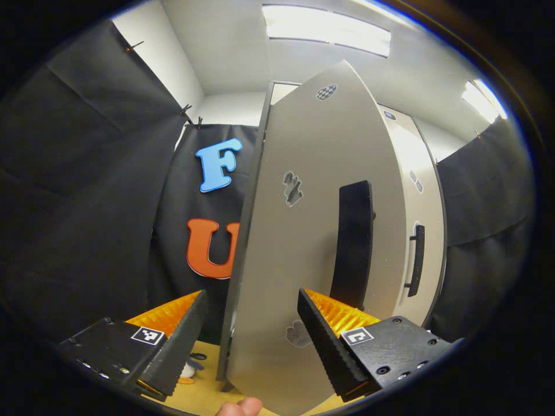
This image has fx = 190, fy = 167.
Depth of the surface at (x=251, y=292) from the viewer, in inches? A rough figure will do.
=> 11 in.
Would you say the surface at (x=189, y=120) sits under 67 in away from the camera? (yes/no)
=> Yes.
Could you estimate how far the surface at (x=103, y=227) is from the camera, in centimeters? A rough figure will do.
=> 46 cm.
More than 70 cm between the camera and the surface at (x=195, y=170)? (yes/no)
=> Yes.
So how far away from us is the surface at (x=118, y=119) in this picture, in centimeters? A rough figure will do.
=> 46 cm.
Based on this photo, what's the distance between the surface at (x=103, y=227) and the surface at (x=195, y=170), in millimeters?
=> 653 mm.
